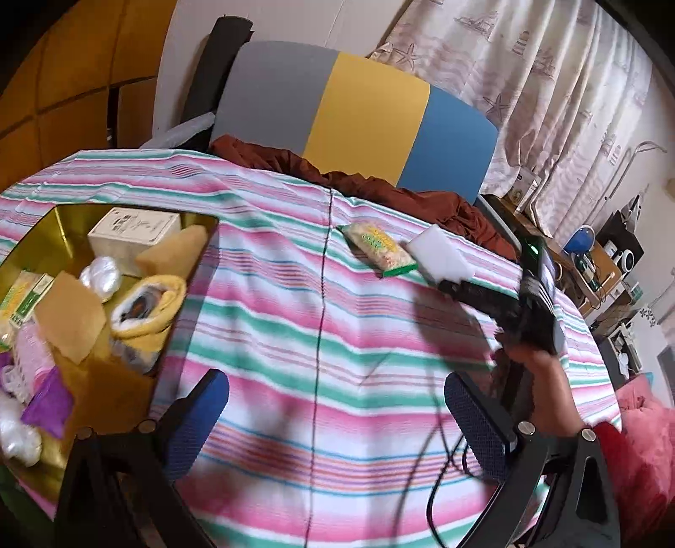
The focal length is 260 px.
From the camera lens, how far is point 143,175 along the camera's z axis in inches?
12.81

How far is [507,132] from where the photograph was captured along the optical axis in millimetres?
870

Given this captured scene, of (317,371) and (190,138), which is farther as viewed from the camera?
(190,138)

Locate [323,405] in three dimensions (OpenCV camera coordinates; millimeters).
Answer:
(-9, 87, 190)

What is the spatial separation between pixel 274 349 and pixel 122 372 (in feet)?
0.407

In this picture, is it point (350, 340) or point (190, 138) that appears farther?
point (190, 138)

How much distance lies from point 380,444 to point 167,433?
0.170m

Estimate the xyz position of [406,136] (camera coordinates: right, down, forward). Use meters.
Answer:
(0.261, -0.587, 0.809)

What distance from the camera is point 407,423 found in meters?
0.199

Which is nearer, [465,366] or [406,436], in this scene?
[406,436]

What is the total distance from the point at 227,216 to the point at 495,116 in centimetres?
126.8

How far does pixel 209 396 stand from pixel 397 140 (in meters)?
0.989

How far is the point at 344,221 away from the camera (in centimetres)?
38.7

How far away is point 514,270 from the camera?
53.0 cm

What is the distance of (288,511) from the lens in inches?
4.90

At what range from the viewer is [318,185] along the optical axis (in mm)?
447

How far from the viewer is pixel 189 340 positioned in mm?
185

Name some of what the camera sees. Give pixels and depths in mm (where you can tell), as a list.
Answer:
- white box [135,228]: 188 mm
- yellow rolled cloth [148,304]: 137 mm
- gold tin [63,219]
